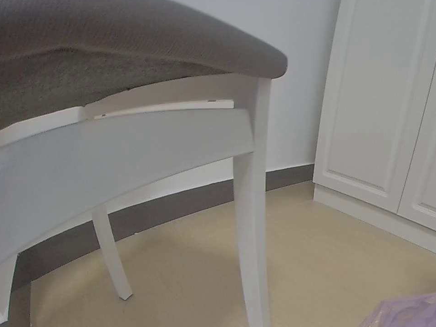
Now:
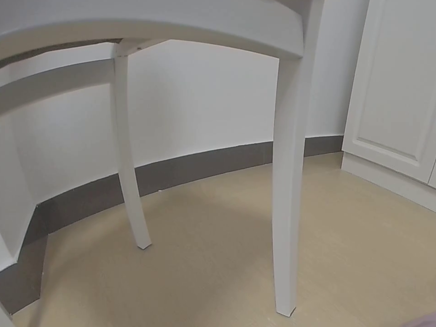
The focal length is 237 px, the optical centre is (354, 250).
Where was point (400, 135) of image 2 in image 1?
[367, 167]
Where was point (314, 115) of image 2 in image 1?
[283, 147]
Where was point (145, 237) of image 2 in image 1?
[125, 288]
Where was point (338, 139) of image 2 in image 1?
[309, 169]
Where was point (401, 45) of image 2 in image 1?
[366, 78]
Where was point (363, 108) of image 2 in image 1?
[331, 140]
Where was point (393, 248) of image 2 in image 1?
[364, 284]
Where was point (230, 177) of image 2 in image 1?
[204, 215]
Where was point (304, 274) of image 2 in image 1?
[279, 319]
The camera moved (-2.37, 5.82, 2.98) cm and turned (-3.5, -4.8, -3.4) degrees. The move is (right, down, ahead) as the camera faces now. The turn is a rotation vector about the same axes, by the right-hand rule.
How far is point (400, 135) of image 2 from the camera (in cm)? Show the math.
Match in image 1: (367, 167)
Lens distortion: too large to triangulate
Depth by eye ~ 77.2 cm
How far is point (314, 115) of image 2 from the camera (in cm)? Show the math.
Match in image 1: (283, 147)
Lens distortion: too large to triangulate
Depth by eye ~ 97.3 cm
